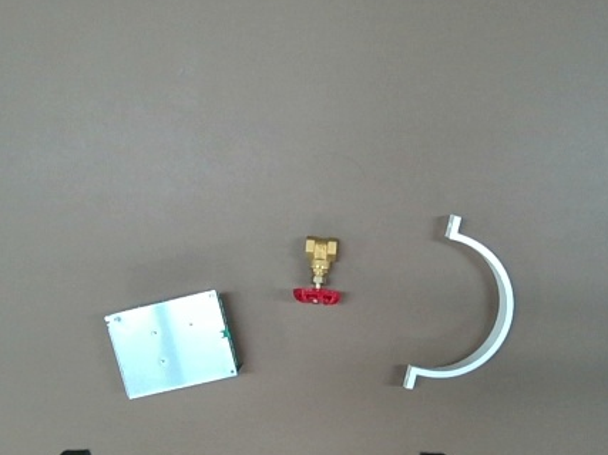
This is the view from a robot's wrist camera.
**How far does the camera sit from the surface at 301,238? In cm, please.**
62.8

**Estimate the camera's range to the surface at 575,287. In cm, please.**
61.8

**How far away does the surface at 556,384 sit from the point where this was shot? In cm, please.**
62.1

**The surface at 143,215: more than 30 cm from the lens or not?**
Yes.

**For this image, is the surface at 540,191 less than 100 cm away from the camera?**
Yes.

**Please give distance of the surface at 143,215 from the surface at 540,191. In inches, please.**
17.6

